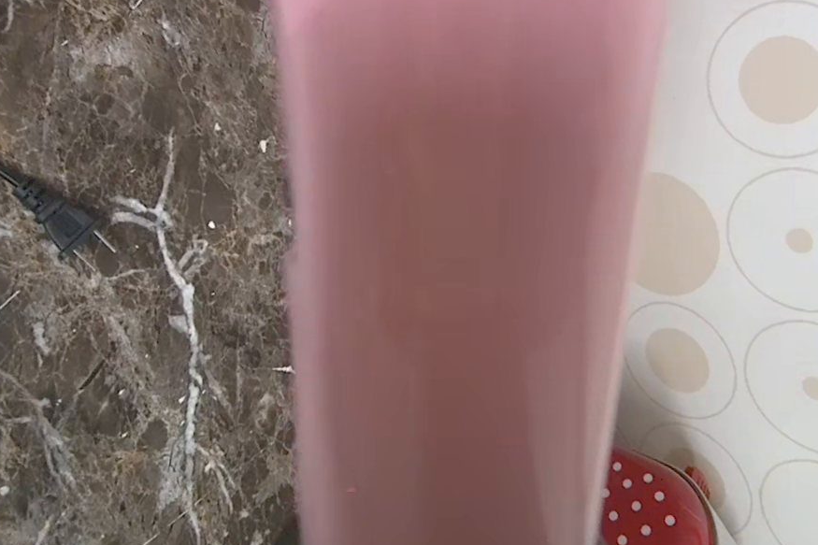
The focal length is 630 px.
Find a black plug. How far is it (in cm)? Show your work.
Location: (65, 220)
Endpoints: (37, 182), (81, 242)
Span in pixels = sqrt((81 - 37)^2 + (242 - 182)^2) = 74 px
Real span: about 3.5 cm
Depth = focal length * real span / span in pixels = 630 * 3.5 / 74 = 29.8 cm
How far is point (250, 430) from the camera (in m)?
0.392
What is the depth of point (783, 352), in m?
0.493
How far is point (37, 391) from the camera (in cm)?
31.6
